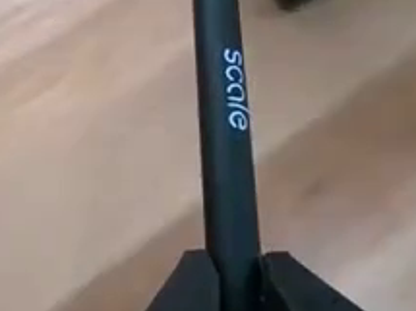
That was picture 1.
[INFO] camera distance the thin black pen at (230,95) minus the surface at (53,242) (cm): -6
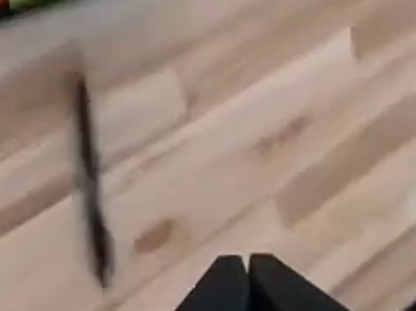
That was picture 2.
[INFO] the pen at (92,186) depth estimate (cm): 40
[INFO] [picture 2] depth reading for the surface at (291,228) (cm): 51
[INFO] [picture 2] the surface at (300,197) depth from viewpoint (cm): 50
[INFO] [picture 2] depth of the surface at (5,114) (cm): 35
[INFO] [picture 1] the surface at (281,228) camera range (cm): 19
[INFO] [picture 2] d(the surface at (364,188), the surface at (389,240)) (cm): 8
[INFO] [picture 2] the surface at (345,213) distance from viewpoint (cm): 54
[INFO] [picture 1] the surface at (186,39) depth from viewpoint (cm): 21
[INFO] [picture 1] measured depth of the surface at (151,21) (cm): 21
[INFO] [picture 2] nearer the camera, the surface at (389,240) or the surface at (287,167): surface at (287,167)
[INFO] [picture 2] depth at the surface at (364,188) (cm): 54
